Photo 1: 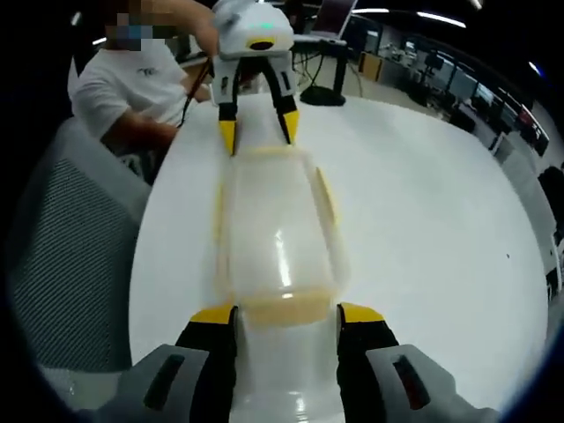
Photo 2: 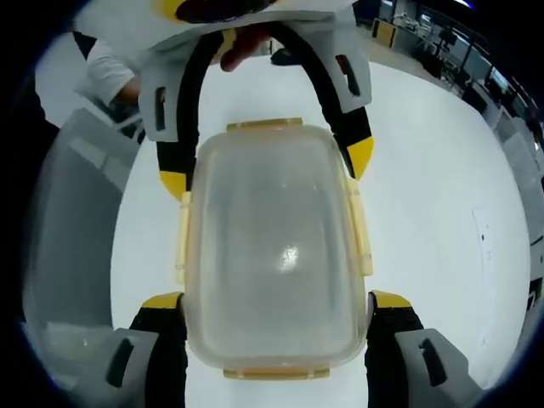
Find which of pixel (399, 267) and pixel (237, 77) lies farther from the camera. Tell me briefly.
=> Pixel (237, 77) sits farther back.
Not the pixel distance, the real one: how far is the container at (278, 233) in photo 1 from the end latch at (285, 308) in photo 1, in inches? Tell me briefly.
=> About 2.7 inches.
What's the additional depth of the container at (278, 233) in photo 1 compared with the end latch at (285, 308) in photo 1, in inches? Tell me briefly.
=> About 1.5 inches.
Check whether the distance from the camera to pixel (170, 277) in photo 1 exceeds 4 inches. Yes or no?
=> Yes
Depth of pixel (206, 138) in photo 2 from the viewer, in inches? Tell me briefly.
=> Its depth is about 9.1 inches.
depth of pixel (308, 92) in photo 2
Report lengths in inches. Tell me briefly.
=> Approximately 10.1 inches.
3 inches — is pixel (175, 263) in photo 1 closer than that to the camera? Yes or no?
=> No
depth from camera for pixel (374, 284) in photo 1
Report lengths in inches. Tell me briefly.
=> Looks like 5.9 inches.
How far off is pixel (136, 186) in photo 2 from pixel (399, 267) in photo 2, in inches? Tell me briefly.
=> It's about 14.3 inches.
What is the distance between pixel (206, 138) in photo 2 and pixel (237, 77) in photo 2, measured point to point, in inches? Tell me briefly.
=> Somewhere around 7.3 inches.
